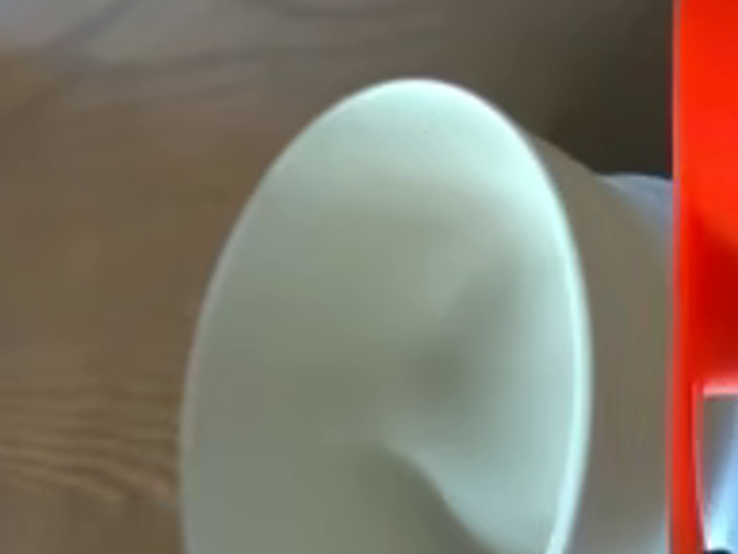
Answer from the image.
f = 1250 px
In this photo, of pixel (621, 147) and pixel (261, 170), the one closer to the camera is pixel (621, 147).
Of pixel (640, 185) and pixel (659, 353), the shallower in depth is pixel (659, 353).
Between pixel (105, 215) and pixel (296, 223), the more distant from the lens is pixel (105, 215).
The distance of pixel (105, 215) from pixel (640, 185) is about 16.8 inches.
